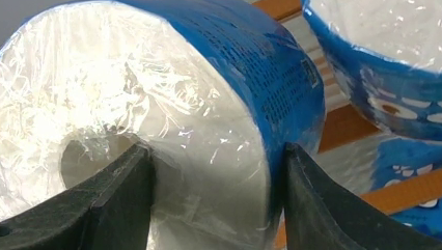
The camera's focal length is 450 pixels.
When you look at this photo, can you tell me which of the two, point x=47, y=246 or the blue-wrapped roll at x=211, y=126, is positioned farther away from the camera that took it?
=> The blue-wrapped roll at x=211, y=126.
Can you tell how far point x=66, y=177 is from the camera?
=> About 5.9 inches.
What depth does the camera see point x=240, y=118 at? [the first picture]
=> About 4.9 inches.
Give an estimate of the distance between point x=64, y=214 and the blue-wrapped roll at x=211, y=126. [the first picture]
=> About 2.0 inches.
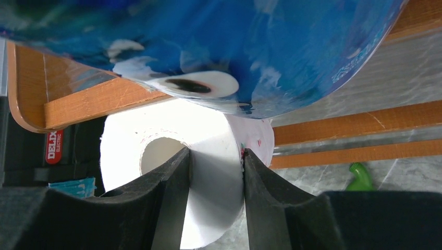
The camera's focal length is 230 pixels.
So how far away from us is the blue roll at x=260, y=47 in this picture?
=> About 2.0 inches.
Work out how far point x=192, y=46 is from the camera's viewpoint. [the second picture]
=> About 1.9 inches.
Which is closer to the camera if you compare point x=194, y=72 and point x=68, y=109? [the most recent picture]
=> Point x=194, y=72.
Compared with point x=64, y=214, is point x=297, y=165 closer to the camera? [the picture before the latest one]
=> No.
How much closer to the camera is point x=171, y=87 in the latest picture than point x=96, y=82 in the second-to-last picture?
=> 2.8 inches.
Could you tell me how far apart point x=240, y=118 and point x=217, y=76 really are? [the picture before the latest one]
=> About 0.5 inches.
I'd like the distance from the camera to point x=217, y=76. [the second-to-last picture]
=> About 4.9 inches.
